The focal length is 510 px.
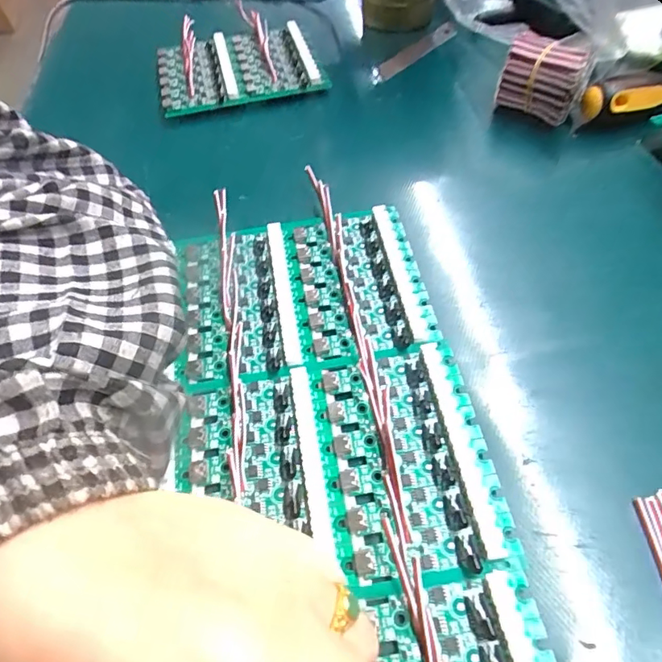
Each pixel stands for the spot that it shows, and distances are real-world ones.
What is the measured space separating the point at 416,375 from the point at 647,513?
10.5 centimetres

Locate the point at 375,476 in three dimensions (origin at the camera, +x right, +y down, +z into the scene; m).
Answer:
(0.019, 0.061, 0.213)

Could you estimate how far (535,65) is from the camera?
0.32 meters

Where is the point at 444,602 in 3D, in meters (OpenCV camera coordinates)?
(0.041, 0.099, 0.183)

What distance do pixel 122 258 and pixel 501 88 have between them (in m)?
0.27

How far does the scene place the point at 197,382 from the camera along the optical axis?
0.803 feet

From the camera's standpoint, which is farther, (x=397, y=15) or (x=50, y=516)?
(x=397, y=15)

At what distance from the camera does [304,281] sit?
0.28 meters

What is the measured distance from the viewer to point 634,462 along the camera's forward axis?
208mm

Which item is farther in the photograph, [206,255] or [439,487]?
[206,255]

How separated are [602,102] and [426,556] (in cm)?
29.0

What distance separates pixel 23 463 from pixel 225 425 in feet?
0.31

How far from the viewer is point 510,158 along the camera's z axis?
40.2 centimetres

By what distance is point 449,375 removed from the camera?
23.2cm

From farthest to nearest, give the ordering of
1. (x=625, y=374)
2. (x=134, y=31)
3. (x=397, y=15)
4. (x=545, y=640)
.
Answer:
(x=134, y=31) → (x=397, y=15) → (x=625, y=374) → (x=545, y=640)

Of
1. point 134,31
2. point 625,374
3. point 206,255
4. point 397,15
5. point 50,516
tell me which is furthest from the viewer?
point 134,31

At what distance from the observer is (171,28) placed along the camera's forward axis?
491mm

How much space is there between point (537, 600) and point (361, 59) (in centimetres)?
40.5

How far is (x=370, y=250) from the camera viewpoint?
0.28 meters

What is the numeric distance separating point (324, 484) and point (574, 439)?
0.357 feet

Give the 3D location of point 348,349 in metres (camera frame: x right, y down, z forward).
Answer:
(0.009, 0.009, 0.250)

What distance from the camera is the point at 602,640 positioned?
17.6 centimetres

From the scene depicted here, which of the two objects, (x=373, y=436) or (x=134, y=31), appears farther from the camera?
(x=134, y=31)
